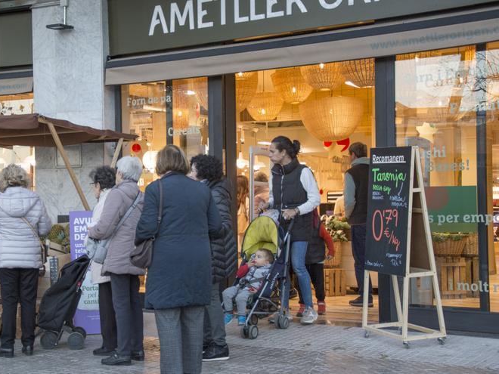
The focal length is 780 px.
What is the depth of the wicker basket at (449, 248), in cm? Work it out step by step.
Edge pixels: (434, 248), (465, 246)
Real span ≈ 31.2 cm
Apparent span = sqrt((465 - 434)^2 + (248 - 246)^2) = 31 px
Distance = focal length * real span / apparent span = 780 * 31.2 / 31 = 785.0 cm
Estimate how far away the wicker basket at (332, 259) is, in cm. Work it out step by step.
Edge pixels: (334, 241), (334, 267)
Real span ≈ 35.3 cm
Apparent span = 267 - 241 = 26 px
Distance = focal length * real span / apparent span = 780 * 35.3 / 26 = 1059.0 cm
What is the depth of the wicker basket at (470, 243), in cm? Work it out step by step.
Edge pixels: (470, 233), (470, 256)
Real span ≈ 22.5 cm
Apparent span = 256 - 233 = 23 px
Distance = focal length * real span / apparent span = 780 * 22.5 / 23 = 763.0 cm
